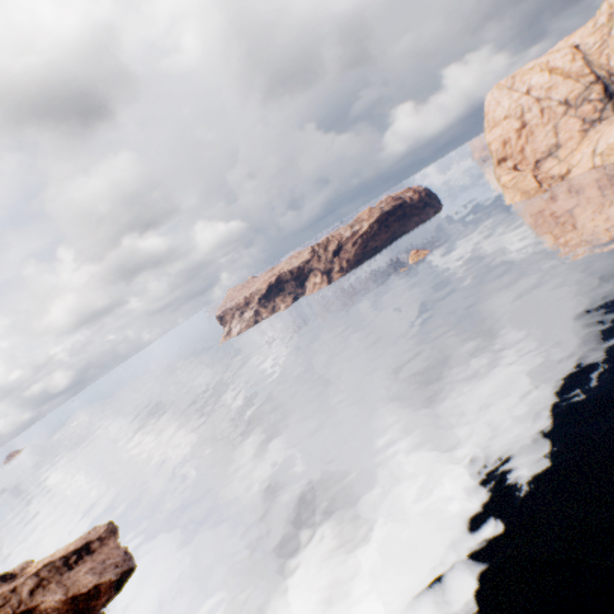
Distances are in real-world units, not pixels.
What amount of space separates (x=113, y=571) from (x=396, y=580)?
42.5 meters

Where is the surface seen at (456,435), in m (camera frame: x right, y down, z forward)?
(15.55, 14.05, 53.10)

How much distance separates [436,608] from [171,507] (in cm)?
5197

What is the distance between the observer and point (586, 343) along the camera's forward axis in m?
57.1

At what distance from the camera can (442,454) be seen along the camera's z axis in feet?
167

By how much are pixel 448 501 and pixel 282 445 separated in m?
34.1

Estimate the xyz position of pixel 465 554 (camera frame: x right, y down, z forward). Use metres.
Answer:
(12.04, 19.38, 37.69)

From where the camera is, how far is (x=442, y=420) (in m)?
57.2

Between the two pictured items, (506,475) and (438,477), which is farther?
(438,477)

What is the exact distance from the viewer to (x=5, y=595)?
184 feet

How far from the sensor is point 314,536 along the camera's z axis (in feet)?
160

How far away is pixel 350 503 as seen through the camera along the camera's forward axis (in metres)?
51.1

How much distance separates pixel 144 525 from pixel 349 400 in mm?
39218

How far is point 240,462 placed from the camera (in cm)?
7625

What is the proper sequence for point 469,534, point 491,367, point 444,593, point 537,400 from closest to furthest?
point 444,593
point 469,534
point 537,400
point 491,367

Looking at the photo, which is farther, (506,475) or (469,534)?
(506,475)

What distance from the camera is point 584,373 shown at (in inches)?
2051

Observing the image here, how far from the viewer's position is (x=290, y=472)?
6425 centimetres

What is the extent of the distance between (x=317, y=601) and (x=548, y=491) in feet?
68.8

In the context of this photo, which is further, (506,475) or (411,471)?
(411,471)

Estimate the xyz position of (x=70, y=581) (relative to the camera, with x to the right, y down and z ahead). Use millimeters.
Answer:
(-32493, 37850, 59098)

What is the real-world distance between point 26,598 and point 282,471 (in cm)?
3799

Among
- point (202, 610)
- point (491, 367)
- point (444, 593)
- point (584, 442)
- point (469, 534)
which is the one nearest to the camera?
point (444, 593)
